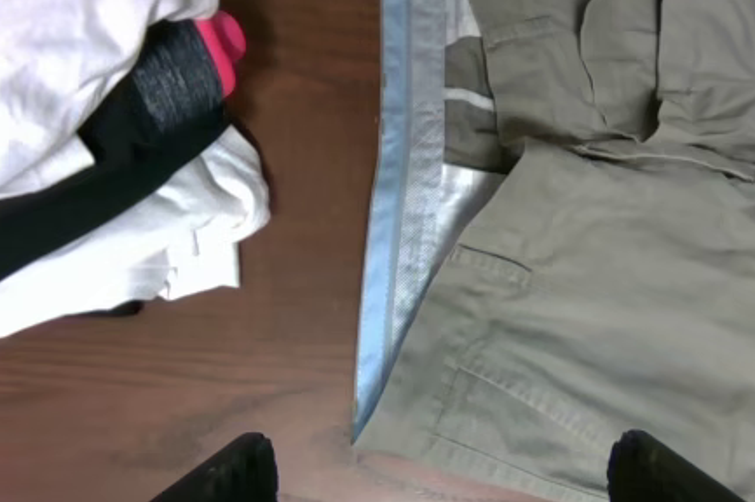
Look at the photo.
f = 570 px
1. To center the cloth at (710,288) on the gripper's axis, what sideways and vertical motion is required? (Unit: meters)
0.174 to the right; 0.107 down
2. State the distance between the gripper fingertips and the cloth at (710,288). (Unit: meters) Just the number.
0.327
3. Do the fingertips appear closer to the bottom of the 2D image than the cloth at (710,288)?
yes
